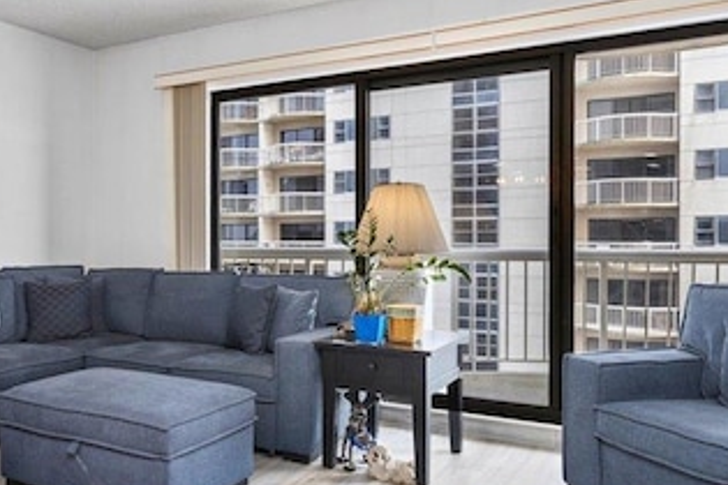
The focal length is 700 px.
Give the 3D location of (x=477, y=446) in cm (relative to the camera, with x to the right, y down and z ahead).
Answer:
(56, 106, 372)

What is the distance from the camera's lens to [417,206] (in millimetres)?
3411

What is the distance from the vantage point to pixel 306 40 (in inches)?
174

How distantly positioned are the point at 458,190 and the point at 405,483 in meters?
1.91

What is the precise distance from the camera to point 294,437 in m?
3.30

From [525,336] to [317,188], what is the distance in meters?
1.65

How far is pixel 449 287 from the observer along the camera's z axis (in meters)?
4.47

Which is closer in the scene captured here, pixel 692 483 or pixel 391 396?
pixel 692 483

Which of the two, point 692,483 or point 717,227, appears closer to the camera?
point 692,483

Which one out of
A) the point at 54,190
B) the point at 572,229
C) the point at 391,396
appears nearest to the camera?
the point at 391,396

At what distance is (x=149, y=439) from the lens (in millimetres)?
2415

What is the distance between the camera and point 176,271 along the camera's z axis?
4.58m

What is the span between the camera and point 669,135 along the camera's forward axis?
403 centimetres

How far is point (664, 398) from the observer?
2932mm

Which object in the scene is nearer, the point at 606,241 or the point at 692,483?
the point at 692,483

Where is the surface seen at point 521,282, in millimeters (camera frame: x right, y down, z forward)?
(889, 244, 4295)

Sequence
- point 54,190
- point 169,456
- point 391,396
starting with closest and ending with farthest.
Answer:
point 169,456 < point 391,396 < point 54,190

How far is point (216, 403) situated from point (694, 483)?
1.69m

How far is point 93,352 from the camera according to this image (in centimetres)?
376

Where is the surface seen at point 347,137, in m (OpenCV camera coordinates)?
(-0.13, -0.68, 4.60)

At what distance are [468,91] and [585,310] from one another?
4.77 ft

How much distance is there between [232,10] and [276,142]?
95cm

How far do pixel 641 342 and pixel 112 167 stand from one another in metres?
3.71
